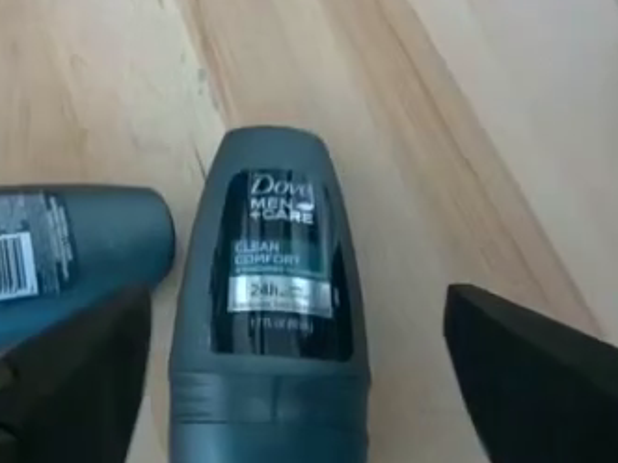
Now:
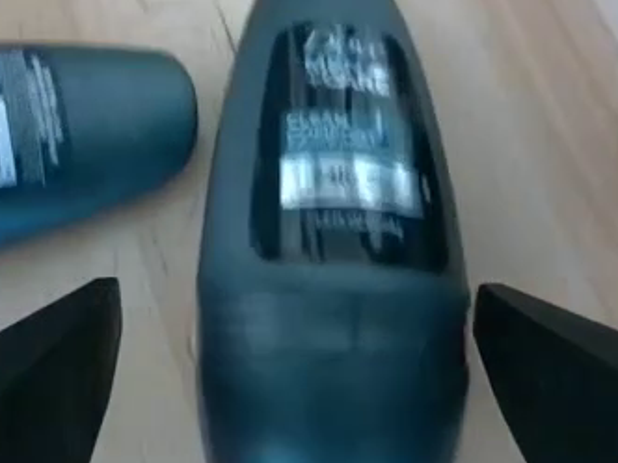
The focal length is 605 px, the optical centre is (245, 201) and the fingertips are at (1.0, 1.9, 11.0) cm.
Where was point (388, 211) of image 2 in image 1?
[308, 313]
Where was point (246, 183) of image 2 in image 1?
[207, 292]
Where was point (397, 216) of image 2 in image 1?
[315, 317]
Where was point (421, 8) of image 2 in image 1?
[352, 145]
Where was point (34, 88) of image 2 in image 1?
[52, 222]
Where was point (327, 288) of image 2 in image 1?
[266, 373]
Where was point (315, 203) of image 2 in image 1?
[256, 308]
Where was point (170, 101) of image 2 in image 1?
[153, 225]
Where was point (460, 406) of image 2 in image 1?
[362, 461]
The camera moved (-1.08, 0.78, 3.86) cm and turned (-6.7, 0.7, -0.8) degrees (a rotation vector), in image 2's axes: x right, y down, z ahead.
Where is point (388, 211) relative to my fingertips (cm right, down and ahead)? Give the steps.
In image 1: (308, 313)
Lens distortion: small
Without the rotation = (308, 313) rotated by (6.7, -0.7, 0.8) degrees = (299, 242)
Parallax in x = 299 - 388 = -89 px
Pixels from centre = 299 - 245 = 54 px
Depth = (focal length · move right - pixels from centre · move ahead) / parallax = (605 · (-1.08) - 54 · 3.86) / (-89) = (-653.4 - 208.44) / (-89) = -861.84 / (-89) = 9.7 cm
Right of the camera = (x - centre x) · depth / focal length = (388 - 245) · 9.7 / 605 = 2.3 cm
Down from the camera = (y - centre y) · depth / focal length = (211 - 201) · 9.7 / 605 = 0.2 cm
From the fingertips = (right, down, depth) - fingertips = (2.3, 0.2, 9.7) - (1.0, 1.9, 11.0) = (1.3, -1.7, -1.3) cm
Between the fingers? no
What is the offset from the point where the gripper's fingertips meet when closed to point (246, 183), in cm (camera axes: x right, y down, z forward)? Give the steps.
In image 1: (207, 292)
Lens distortion: small
Without the rotation = (207, 292) rotated by (6.7, -0.7, 0.8) degrees = (199, 220)
Parallax in x = 199 - 246 = -47 px
Pixels from centre = 199 - 245 = -46 px
Depth = (focal length · move right - pixels from centre · move ahead) / parallax = (605 · (-1.08) - (-46) · 3.86) / (-47) = (-653.4 - (-177.56)) / (-47) = -475.84 / (-47) = 10.1 cm
Right of the camera = (x - centre x) · depth / focal length = (246 - 245) · 10.1 / 605 = 0.0 cm
Down from the camera = (y - centre y) · depth / focal length = (183 - 201) · 10.1 / 605 = -0.3 cm
From the fingertips = (right, down, depth) - fingertips = (0.0, -0.3, 10.1) - (1.0, 1.9, 11.0) = (-1.0, -2.2, -0.9) cm
Between the fingers? no
